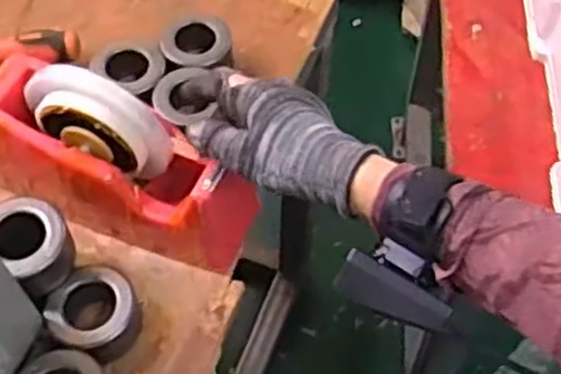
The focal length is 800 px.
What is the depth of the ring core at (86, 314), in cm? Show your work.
Opposite edges: (42, 314), (141, 314)
Real span ≈ 7.0 cm
Span in the image = 141 − 42 = 99 px
Depth = focal length × real span ÷ span in the image = 800 × 7.0 ÷ 99 = 56.6 cm
